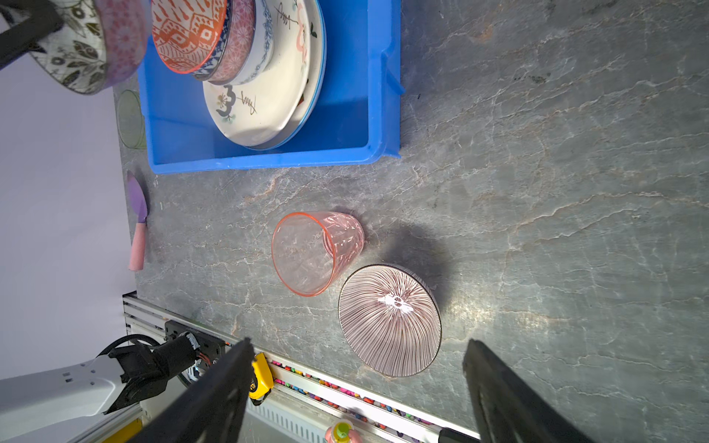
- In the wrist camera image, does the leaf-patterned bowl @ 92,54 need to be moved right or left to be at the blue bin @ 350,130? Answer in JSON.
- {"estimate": "right"}
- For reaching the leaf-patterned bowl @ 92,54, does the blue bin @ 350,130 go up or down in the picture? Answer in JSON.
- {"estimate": "up"}
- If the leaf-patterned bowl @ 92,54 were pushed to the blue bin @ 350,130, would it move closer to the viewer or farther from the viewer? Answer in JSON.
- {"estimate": "farther"}
